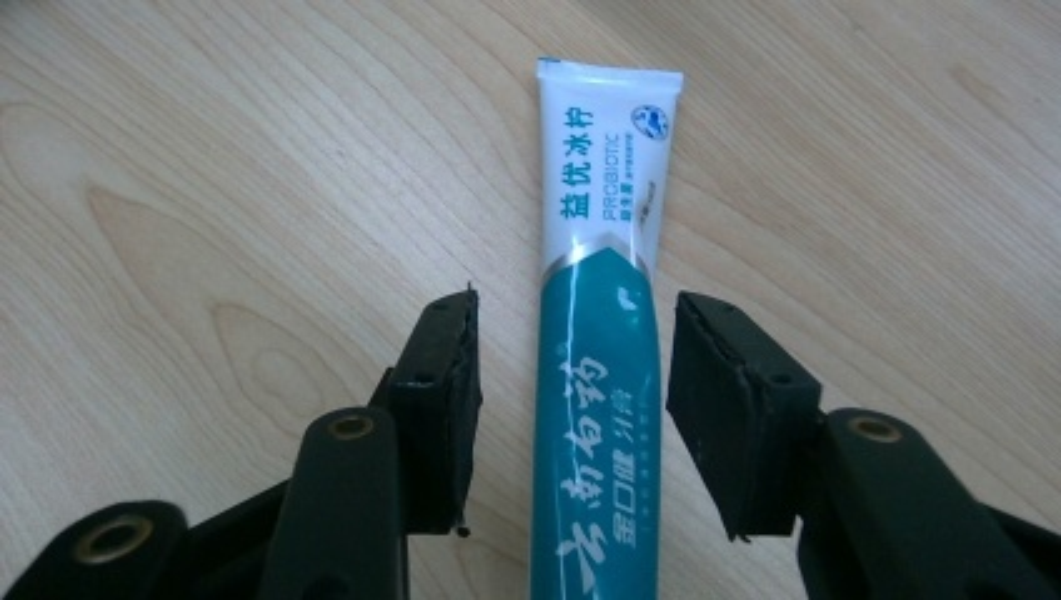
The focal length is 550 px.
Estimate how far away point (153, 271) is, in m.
0.162
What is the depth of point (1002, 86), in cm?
18.6
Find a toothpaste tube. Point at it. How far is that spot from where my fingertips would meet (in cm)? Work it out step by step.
Where the fingertips would meet: pixel (572, 331), depth ≈ 11.2 cm
Toothpaste tube: pixel (606, 106), depth ≈ 16.4 cm
Ahead = object depth - fingertip depth = 16.4 - 11.2 = 5.2 cm
Right of the fingertips ≈ 1.4 cm
Down from the fingertips ≈ -6.5 cm
Straight-line distance = √(ahead² + right² + down²) = √(5.2² + 1.4² + (-6.5)²) = 8.4 cm
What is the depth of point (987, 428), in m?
0.162
